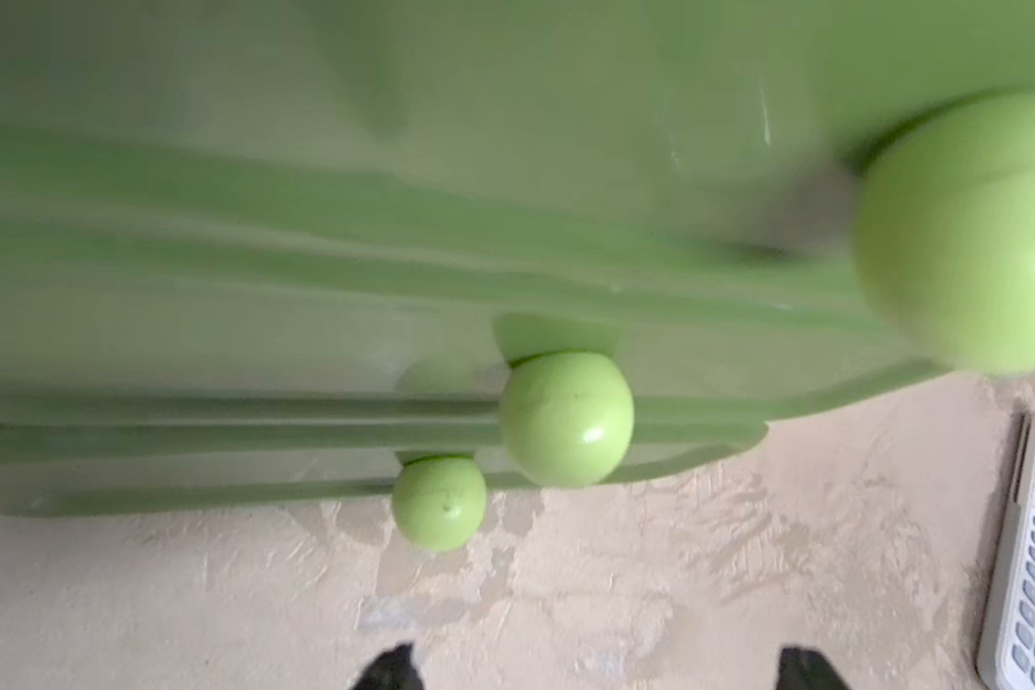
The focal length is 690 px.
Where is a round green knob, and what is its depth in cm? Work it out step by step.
Pixel: (586, 412)
Edge pixels: (500, 419), (633, 419)
Apparent size = 633 − 500 = 133 px
Real size ≈ 2.3 cm
Distance = focal length × real size ÷ apparent size = 690 × 2.3 ÷ 133 = 11.9 cm
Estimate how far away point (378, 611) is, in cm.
19.5
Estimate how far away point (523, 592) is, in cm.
21.8
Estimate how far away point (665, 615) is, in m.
0.241
